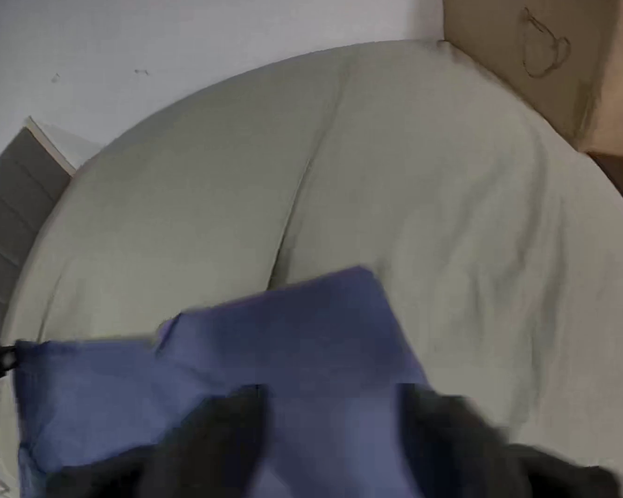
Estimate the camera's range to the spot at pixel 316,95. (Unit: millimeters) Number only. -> 428
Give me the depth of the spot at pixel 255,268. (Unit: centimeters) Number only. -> 24.1
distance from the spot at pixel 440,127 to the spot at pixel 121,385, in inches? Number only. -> 19.4
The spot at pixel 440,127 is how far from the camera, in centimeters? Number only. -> 30.0
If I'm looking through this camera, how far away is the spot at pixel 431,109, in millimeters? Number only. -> 329
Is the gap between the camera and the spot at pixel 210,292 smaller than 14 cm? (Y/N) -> N
